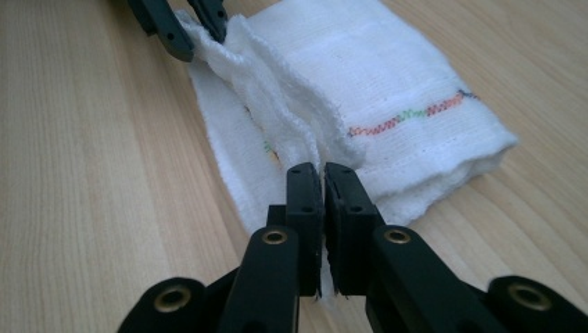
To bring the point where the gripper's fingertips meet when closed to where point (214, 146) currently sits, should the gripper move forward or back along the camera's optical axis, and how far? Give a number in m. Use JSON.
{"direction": "forward", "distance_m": 0.045}

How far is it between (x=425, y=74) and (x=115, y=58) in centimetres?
18.6

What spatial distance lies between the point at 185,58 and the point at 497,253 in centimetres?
16.8

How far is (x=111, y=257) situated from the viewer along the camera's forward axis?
0.130 metres

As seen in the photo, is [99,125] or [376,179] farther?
[99,125]

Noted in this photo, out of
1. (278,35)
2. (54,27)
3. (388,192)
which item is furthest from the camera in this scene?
(54,27)

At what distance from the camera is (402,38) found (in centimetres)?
16.1

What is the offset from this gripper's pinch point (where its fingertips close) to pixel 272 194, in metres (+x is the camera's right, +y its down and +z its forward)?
(-0.017, 0.005, 0.011)

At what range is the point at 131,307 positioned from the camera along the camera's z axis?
121 mm

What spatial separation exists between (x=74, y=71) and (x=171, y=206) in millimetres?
119

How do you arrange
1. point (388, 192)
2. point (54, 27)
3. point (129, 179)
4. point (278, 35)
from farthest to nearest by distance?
point (54, 27)
point (278, 35)
point (129, 179)
point (388, 192)

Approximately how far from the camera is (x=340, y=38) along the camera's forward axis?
166 millimetres

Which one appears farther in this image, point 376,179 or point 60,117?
point 60,117

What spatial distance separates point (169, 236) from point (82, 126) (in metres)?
0.086

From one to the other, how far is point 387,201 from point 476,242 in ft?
0.187

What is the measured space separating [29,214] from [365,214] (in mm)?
155

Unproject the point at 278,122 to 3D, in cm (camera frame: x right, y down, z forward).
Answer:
(-0.6, -1.8, 12.3)

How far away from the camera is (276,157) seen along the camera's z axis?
0.126 m

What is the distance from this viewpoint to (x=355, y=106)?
13.3cm

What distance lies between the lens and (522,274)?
131 millimetres

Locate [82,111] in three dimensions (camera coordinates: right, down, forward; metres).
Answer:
(-0.120, -0.031, 0.170)

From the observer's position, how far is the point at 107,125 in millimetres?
166

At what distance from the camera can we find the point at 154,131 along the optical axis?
165mm

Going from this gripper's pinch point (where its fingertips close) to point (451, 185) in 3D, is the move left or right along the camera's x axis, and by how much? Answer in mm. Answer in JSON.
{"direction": "right", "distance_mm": 62}

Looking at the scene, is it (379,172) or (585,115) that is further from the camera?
(585,115)

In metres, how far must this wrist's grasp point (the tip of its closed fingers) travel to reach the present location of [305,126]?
0.023

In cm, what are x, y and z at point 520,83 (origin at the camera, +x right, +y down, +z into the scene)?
(14.4, -5.2, 19.0)
